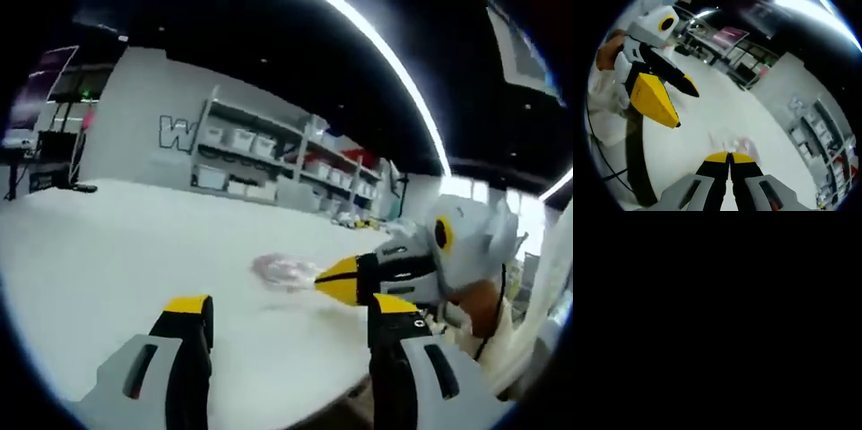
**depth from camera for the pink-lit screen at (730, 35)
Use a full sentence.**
The pink-lit screen at (730, 35) is at a depth of 56 cm.

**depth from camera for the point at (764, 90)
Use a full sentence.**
Along the camera's viewing axis, the point at (764, 90) is 275 cm out.

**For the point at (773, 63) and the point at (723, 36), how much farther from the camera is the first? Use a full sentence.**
Taking the point at (723, 36) as the reference, the point at (773, 63) is farther away by 259 cm.

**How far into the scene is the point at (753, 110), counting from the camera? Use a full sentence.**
The depth at the point at (753, 110) is 53 cm.

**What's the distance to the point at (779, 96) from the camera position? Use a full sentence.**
From the lens, the point at (779, 96) is about 251 cm away.

